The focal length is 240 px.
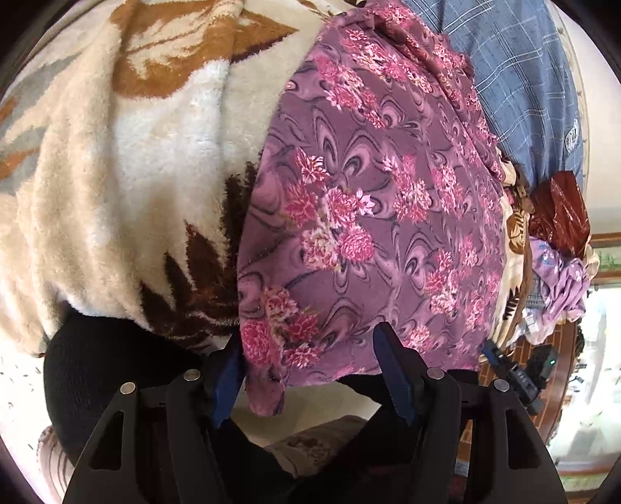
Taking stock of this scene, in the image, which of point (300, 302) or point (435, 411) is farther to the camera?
point (300, 302)

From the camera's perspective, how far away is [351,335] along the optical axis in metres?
0.158

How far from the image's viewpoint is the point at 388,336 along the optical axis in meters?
0.108

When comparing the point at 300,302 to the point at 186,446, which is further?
the point at 300,302

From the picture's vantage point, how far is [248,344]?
0.110 m

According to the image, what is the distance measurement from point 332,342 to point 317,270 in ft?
0.165

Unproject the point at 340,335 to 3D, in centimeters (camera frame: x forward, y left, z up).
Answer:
(15.3, -2.0, -4.8)

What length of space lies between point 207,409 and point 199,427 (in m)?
0.010

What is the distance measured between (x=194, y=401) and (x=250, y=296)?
6.0 cm

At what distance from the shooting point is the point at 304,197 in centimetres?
13.3

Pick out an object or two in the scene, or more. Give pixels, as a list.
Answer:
- dark red bag [563, 217]
- cream leaf-patterned blanket [128, 163]
- blue checked cloth [520, 78]

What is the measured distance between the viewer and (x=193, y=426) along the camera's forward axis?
5.4 cm

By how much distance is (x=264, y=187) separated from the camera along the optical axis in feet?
0.393

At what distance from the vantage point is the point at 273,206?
12.3 cm

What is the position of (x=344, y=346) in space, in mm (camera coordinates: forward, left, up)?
(157, -24, -58)

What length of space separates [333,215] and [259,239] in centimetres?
5.2

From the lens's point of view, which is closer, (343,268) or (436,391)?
(436,391)

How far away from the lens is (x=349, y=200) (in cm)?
15.7
